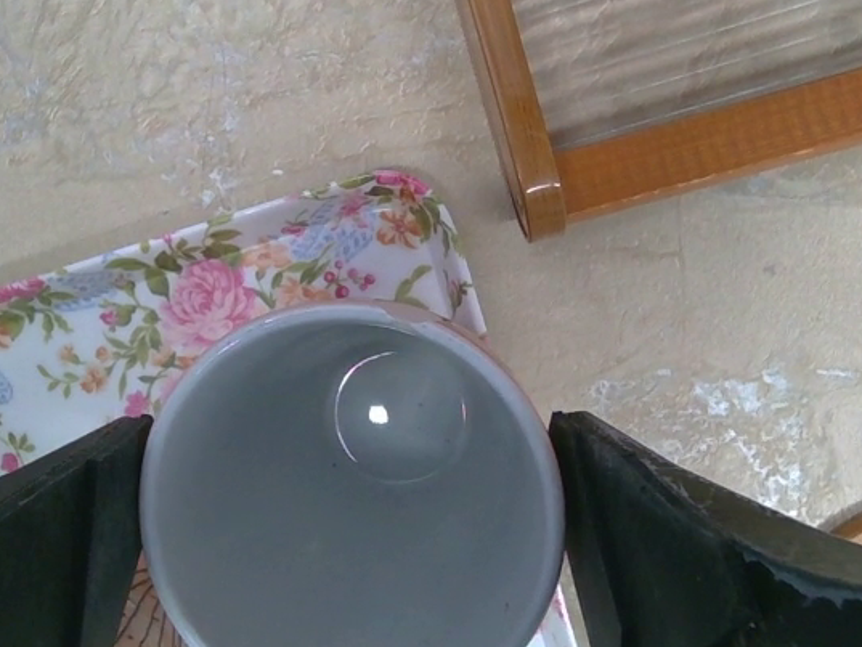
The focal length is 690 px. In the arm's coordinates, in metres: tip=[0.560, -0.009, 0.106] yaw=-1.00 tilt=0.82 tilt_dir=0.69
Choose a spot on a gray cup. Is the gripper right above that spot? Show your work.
Gray cup: at (350, 488)
Going straight down, the gripper lands at: (387, 395)
Offset right in the image ~ -0.009 m
Offset up in the image ~ -0.024 m
Image right, in the arm's axes = (cos(yaw), sin(yaw)) = (cos(-1.00), sin(-1.00)) = (0.540, -0.841)
Image up, in the arm's axes = (-sin(yaw), cos(yaw)) = (0.841, 0.540)
Move = offset right * image right + offset up * image up = -0.009 * (0.540, -0.841) + (-0.024) * (0.841, 0.540) = (-0.025, -0.005) m
Target = tip + move = (0.560, -0.009) + (-0.025, -0.005) = (0.535, -0.014) m
Length of the move = sqrt((-0.025)**2 + (-0.005)**2) = 0.025 m
Lined up (within 0.02 m)? 0.025 >= 0.02, so no
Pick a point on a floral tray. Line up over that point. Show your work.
Floral tray: at (0, 373)
Going straight down, the gripper lands at: (387, 395)
Offset right in the image ~ -0.144 m
Offset up in the image ~ 0.002 m
Image right, in the arm's axes = (cos(yaw), sin(yaw)) = (cos(-1.00), sin(-1.00)) = (0.540, -0.841)
Image up, in the arm's axes = (-sin(yaw), cos(yaw)) = (0.841, 0.540)
Move = offset right * image right + offset up * image up = -0.144 * (0.540, -0.841) + 0.002 * (0.841, 0.540) = (-0.076, 0.122) m
Target = tip + move = (0.560, -0.009) + (-0.076, 0.122) = (0.484, 0.113) m
Length of the move = sqrt((-0.076)**2 + 0.122**2) = 0.144 m
Lined up already (within 0.02 m)? 0.144 >= 0.02, so no
